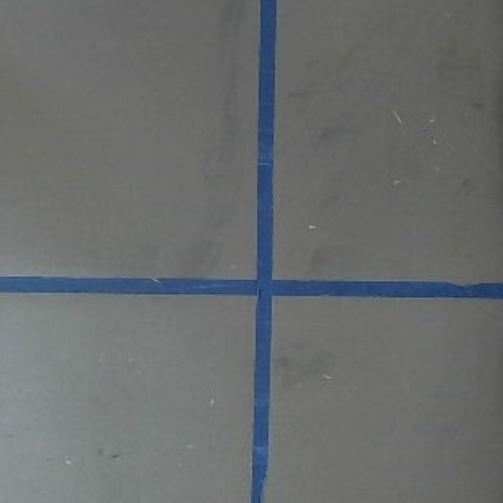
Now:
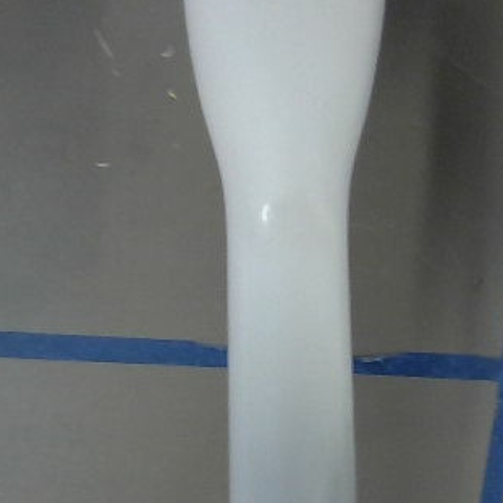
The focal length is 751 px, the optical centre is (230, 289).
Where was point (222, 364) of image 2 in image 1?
[468, 296]
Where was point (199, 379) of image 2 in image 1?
[451, 305]
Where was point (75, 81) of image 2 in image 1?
[381, 138]
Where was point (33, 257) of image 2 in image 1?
[357, 237]
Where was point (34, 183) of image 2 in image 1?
[358, 195]
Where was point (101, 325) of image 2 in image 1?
[395, 275]
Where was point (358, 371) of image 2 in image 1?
out of view
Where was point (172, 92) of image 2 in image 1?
[434, 141]
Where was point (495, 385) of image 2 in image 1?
out of view
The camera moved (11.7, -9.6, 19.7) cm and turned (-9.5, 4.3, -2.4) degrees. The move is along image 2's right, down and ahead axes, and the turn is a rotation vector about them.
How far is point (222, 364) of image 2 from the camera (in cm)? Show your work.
In image 1: (468, 296)
Lens distortion: small
With the camera's turn undone = (468, 296) rotated by (9.5, -4.3, 2.4) degrees = (412, 180)
Parallax in x = 412 - 222 = 190 px
Pixels from centre = 412 - 230 = 182 px
Depth = (focal length * move right - pixels from centre * move ahead) / parallax = (751 * 11.7 - 182 * 19.7) / 190 = (8786.7 - 3585.4) / 190 = 5201.3 / 190 = 27.4 cm
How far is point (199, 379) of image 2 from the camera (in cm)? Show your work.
In image 1: (451, 305)
Lens distortion: small
With the camera's turn undone = (451, 305) rotated by (9.5, -4.3, 2.4) degrees = (394, 189)
Parallax in x = 394 - 199 = 195 px
Pixels from centre = 394 - 230 = 164 px
Depth = (focal length * move right - pixels from centre * move ahead) / parallax = (751 * 11.7 - 164 * 19.7) / 195 = (8786.7 - 3230.8) / 195 = 5555.9 / 195 = 28.5 cm
